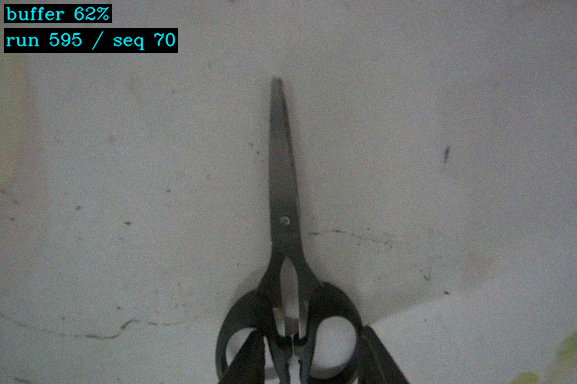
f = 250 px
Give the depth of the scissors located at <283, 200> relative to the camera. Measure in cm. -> 7.9
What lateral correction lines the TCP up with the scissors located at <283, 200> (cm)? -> left 0.9
